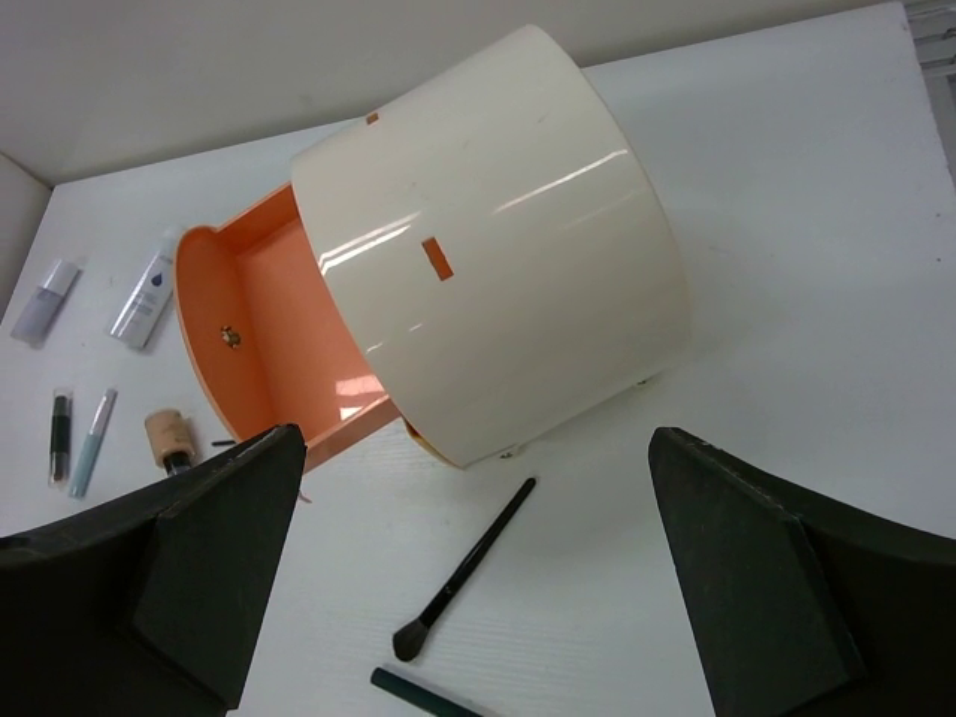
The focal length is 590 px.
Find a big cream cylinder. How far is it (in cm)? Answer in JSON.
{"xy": [486, 223], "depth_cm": 28.8}
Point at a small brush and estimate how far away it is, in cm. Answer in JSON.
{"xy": [410, 638], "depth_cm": 45.2}
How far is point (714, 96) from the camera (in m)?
0.56
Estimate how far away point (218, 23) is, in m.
0.62
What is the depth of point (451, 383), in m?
0.31
